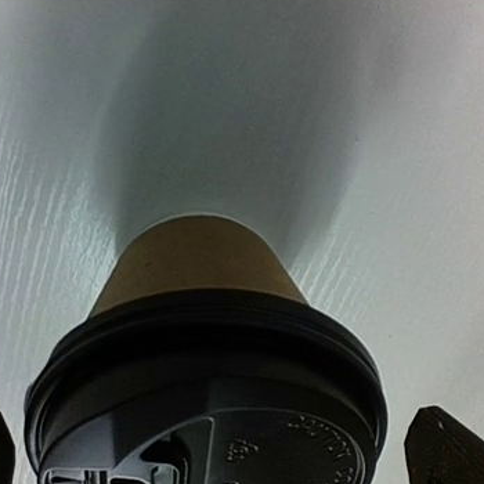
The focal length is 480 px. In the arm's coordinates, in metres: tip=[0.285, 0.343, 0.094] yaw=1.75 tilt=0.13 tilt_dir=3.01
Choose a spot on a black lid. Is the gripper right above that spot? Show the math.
Black lid: pixel (220, 411)
Going straight down, the gripper lands at: (209, 444)
Offset right in the picture ≈ 0.002 m
Offset up in the picture ≈ 0.018 m
Picture right, in the arm's axes = (cos(yaw), sin(yaw)) = (cos(1.75), sin(1.75)) = (-0.178, 0.984)
Picture up, in the arm's axes = (-sin(yaw), cos(yaw)) = (-0.984, -0.178)
Move = offset right * picture right + offset up * picture up = 0.002 * (-0.178, 0.984) + 0.018 * (-0.984, -0.178) = (-0.018, -0.001) m
Target = tip + move = (0.285, 0.343) + (-0.018, -0.001) = (0.267, 0.342) m
Distance to move = sqrt((-0.018)^2 + (-0.001)^2) = 0.018 m
Lined up (within 0.02 m)? 0.018 < 0.02, so yes
